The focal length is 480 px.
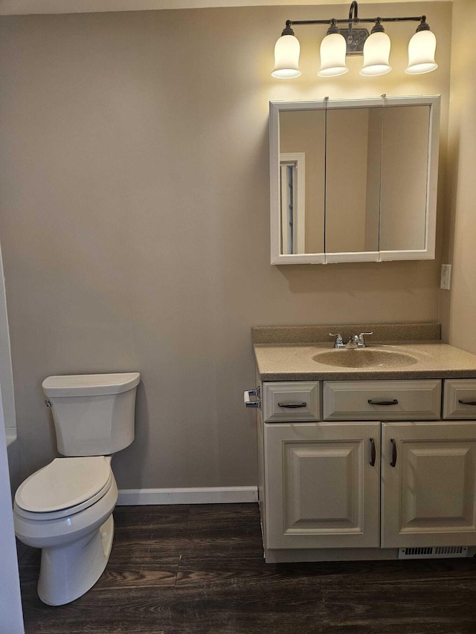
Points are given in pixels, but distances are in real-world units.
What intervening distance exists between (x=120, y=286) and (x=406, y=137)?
1549 millimetres

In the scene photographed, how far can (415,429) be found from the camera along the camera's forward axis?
1928 mm

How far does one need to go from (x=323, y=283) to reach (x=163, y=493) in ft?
4.59

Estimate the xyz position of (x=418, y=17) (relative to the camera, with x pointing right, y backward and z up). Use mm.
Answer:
(831, -2199, 1381)

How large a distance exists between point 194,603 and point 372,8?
8.84 ft

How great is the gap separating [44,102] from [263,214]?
3.84 feet

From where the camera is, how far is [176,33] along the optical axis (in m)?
2.23

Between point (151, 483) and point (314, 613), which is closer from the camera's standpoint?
point (314, 613)

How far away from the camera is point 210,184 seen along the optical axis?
7.66 ft

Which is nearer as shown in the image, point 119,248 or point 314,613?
point 314,613

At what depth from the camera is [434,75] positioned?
2.25 metres

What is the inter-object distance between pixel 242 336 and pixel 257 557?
102 centimetres

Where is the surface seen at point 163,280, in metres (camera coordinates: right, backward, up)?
(-0.37, -2.40, 0.18)

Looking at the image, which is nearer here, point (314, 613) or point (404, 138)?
point (314, 613)

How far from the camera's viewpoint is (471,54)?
6.73 ft

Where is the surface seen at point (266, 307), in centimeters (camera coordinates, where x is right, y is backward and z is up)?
(15, -243, 5)

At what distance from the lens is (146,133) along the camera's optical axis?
7.55ft

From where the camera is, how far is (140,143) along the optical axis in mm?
2307

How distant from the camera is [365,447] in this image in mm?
1945

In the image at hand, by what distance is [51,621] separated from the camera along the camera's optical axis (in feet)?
5.85

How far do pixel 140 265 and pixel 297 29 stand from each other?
4.39ft
